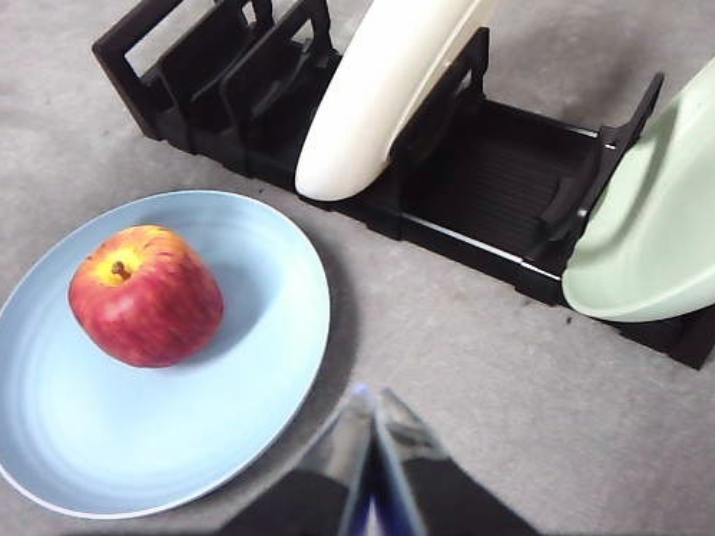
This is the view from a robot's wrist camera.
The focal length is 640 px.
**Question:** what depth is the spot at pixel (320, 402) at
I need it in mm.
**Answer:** The depth is 344 mm.

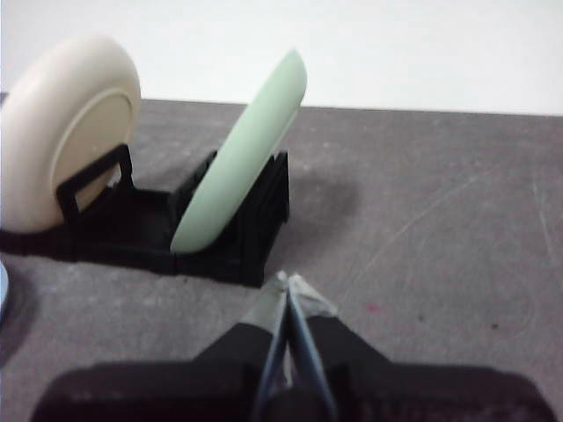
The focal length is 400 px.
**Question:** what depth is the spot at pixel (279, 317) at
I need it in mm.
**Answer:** The depth is 101 mm.

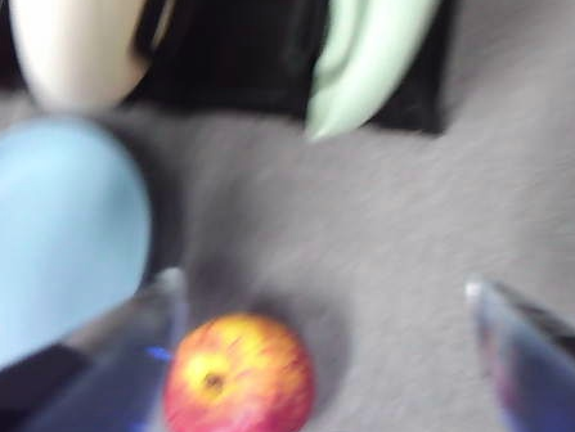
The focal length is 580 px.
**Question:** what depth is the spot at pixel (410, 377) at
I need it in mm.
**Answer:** The depth is 311 mm.

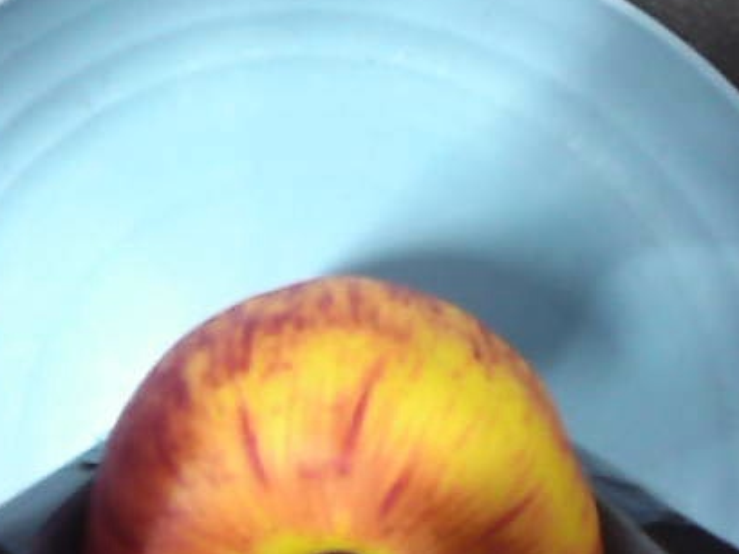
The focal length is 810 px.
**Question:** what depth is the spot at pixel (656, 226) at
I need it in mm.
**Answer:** The depth is 142 mm.

